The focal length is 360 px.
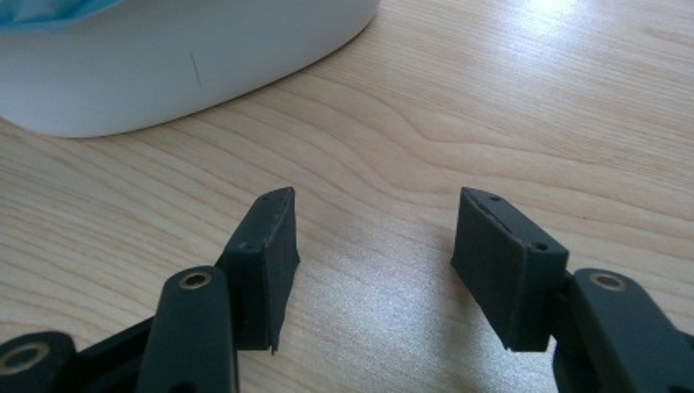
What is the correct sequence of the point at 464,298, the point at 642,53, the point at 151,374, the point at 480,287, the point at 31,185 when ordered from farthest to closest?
the point at 642,53
the point at 31,185
the point at 464,298
the point at 480,287
the point at 151,374

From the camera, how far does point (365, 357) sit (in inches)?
3.73

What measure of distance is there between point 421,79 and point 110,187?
4.90 inches

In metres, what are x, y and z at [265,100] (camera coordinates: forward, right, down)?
(0.142, -0.032, -0.038)

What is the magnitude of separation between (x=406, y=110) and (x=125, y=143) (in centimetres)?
10.7

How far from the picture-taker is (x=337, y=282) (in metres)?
0.105

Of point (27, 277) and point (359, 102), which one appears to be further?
point (359, 102)

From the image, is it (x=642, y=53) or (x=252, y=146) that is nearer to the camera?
(x=252, y=146)

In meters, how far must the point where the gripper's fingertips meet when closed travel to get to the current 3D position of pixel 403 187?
0.017

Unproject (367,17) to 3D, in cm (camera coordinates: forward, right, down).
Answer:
(15.7, 0.9, -7.9)

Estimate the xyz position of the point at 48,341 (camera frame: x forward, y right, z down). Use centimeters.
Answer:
(5.5, -4.6, 2.3)

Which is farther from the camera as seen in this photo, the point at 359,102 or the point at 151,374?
the point at 359,102

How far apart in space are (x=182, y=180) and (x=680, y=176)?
6.83 inches

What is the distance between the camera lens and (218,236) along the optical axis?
113 millimetres

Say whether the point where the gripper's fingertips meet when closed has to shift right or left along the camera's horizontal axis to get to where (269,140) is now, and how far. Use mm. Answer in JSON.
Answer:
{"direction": "left", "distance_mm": 37}

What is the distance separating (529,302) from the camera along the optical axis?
0.068m

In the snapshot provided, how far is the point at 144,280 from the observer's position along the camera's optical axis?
106 mm

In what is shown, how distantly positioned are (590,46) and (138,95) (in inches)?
7.33

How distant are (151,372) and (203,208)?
0.076 meters

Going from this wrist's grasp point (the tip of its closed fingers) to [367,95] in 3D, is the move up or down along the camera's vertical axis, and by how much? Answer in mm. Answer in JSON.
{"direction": "up", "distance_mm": 47}

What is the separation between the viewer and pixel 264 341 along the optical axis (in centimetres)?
7.1

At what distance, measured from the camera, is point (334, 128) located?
13.5cm

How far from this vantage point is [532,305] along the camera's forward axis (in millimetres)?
68

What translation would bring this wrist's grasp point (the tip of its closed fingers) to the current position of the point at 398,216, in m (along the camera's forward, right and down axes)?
(0.004, 0.008, 0.000)

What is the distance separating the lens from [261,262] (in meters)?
0.067

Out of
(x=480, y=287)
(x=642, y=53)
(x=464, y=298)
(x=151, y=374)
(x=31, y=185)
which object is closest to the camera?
(x=151, y=374)
